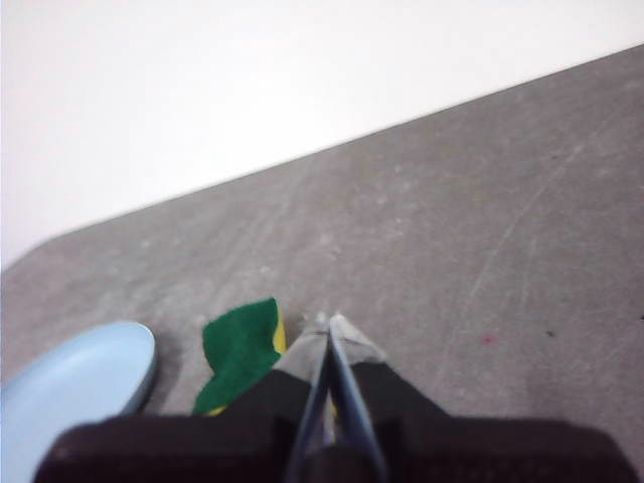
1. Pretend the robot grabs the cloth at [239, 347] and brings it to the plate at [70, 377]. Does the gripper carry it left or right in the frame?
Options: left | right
left
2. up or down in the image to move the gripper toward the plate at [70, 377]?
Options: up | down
down
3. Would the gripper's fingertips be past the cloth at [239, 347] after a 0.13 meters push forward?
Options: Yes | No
No
